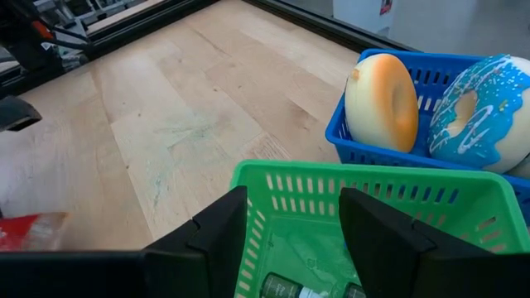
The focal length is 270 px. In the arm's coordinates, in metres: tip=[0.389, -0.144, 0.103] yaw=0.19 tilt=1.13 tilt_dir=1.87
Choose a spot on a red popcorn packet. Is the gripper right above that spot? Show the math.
Red popcorn packet: pixel (31, 232)
Spot straight below the gripper: (313, 276)
Error right in the image ≈ -0.232 m
Error up in the image ≈ 0.043 m
Image right, in the arm's axes = (cos(yaw), sin(yaw)) = (cos(0.19), sin(0.19)) = (0.982, 0.189)
Image up, in the arm's axes = (-sin(yaw), cos(yaw)) = (-0.189, 0.982)
Move = error right * image right + error up * image up = -0.232 * (0.982, 0.189) + 0.043 * (-0.189, 0.982) = (-0.236, -0.002) m
Goal = tip + move = (0.389, -0.144) + (-0.236, -0.002) = (0.153, -0.146) m
Length of the move = sqrt((-0.236)^2 + (-0.002)^2) = 0.236 m
Lined up (within 0.02 m)? 0.236 >= 0.02, so no
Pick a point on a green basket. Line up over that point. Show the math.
Green basket: pixel (462, 201)
Spot straight below the gripper: (313, 276)
Error right in the image ≈ 0.092 m
Error up in the image ≈ 0.023 m
Image right, in the arm's axes = (cos(yaw), sin(yaw)) = (cos(0.19), sin(0.19)) = (0.982, 0.189)
Image up, in the arm's axes = (-sin(yaw), cos(yaw)) = (-0.189, 0.982)
Move = error right * image right + error up * image up = 0.092 * (0.982, 0.189) + 0.023 * (-0.189, 0.982) = (0.086, 0.040) m
Goal = tip + move = (0.389, -0.144) + (0.086, 0.040) = (0.475, -0.104) m
Length of the move = sqrt(0.086^2 + 0.040^2) = 0.095 m
Lined up before moving (within 0.02 m)? 0.095 >= 0.02, so no
